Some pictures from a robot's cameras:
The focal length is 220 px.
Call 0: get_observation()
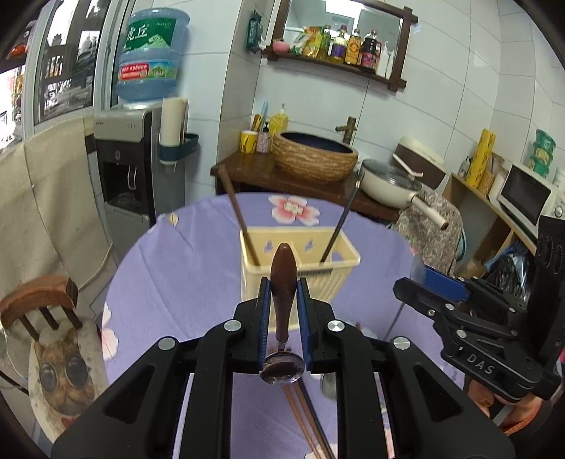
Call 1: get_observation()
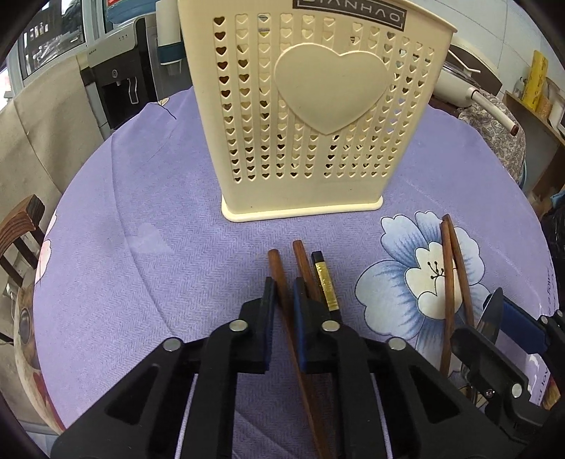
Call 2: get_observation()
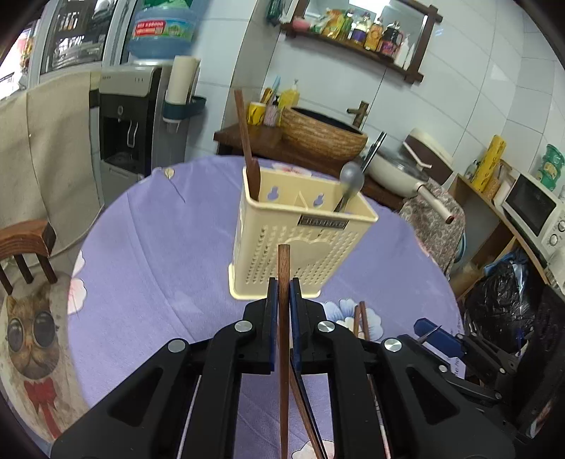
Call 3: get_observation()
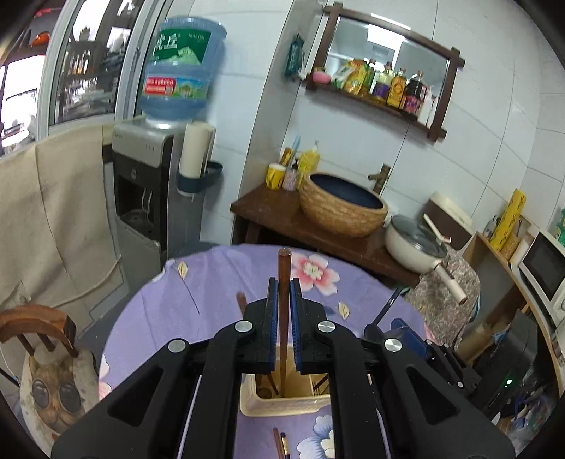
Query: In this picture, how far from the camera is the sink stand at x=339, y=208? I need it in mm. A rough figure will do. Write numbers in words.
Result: Seven hundred twenty-five millimetres
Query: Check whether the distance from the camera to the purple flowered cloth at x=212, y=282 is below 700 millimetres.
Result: Yes
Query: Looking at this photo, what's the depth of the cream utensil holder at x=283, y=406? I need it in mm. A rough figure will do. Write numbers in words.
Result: One hundred ninety-three millimetres
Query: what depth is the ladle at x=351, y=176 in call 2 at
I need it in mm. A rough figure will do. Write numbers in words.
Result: Two hundred forty-five millimetres
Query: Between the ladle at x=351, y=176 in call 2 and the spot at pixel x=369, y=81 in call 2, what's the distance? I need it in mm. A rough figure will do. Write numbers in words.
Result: One thousand nineteen millimetres
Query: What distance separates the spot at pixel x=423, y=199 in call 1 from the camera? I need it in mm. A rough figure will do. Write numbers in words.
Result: One hundred eighty millimetres
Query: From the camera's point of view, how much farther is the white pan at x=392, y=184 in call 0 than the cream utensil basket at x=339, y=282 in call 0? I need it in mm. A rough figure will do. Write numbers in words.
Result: Four hundred fifty-three millimetres
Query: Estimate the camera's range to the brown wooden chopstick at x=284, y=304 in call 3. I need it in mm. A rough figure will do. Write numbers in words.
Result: One hundred twenty millimetres
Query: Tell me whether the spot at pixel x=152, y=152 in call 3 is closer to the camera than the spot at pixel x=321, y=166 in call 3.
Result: Yes
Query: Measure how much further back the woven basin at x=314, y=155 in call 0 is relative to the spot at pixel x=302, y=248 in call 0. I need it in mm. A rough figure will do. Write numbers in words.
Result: Four hundred fifty-five millimetres
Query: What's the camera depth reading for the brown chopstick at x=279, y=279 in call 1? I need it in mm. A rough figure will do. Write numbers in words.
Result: One hundred twenty-eight millimetres
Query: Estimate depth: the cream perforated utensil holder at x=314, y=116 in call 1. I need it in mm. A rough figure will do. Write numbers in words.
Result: Ninety-eight millimetres
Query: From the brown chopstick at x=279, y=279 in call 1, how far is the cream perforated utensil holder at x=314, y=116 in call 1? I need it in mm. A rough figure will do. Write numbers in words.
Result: Ninety-three millimetres
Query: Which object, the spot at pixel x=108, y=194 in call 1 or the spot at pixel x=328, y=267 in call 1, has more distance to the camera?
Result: The spot at pixel x=108, y=194 in call 1
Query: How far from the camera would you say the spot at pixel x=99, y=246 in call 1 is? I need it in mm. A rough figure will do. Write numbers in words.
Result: One hundred thirty-eight millimetres
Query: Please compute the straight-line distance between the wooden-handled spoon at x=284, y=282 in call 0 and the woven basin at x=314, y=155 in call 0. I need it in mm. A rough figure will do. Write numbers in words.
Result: Seven hundred twenty-two millimetres
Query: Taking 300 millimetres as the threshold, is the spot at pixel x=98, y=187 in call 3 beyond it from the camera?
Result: Yes
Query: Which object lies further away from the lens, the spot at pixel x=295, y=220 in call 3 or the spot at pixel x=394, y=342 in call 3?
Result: The spot at pixel x=295, y=220 in call 3
